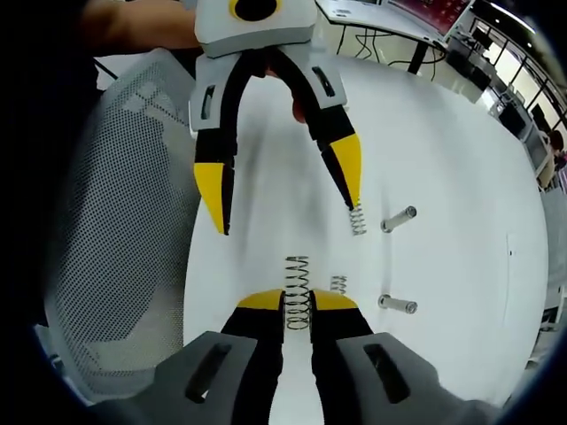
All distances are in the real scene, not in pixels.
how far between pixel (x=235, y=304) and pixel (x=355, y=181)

6.6 in

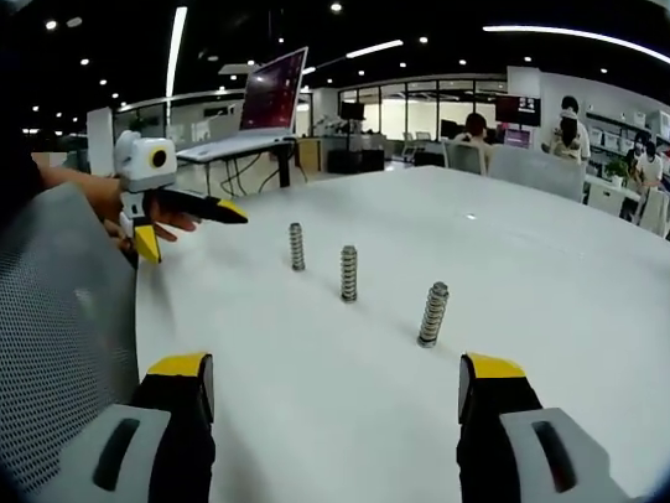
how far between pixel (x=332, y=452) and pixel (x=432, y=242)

13.2 in

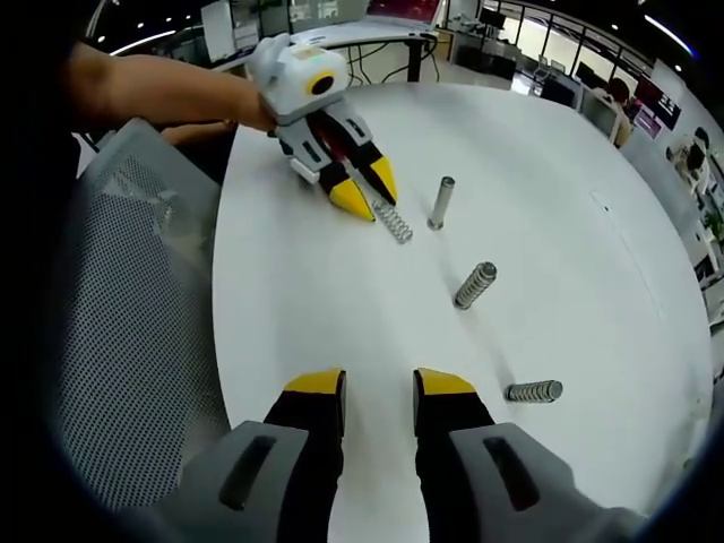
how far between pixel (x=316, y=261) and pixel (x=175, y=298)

6.2 in

